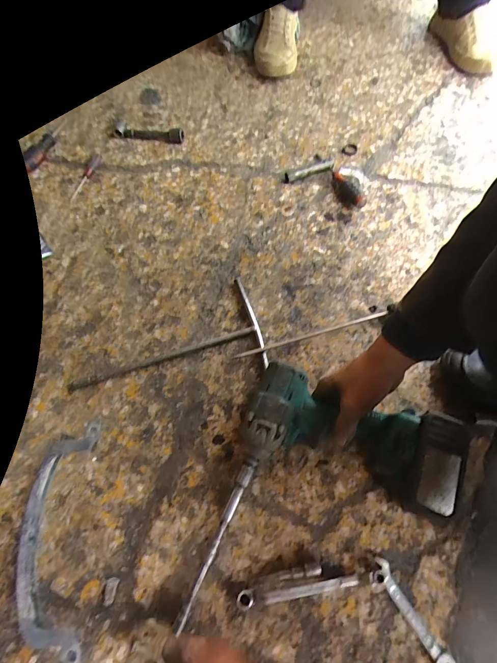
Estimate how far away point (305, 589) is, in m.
0.36
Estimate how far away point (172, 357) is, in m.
0.48
